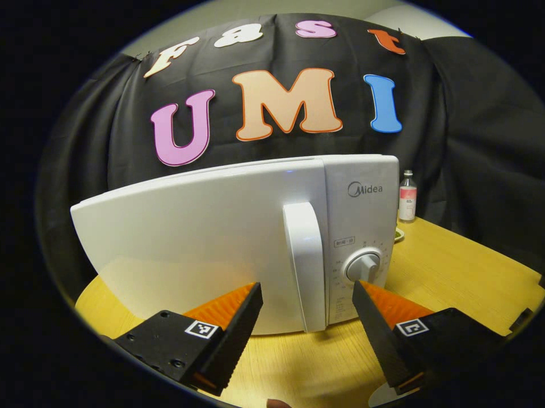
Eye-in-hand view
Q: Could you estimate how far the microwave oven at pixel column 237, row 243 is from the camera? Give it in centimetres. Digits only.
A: 13.9
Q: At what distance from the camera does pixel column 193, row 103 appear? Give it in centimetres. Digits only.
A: 51.2
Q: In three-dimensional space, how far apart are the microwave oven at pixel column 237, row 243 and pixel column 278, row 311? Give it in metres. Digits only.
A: 0.101
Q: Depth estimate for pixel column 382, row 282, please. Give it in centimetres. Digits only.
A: 15.1
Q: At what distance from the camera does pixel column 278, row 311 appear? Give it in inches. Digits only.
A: 6.4
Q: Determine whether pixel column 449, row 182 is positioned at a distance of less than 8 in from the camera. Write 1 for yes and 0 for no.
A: 0
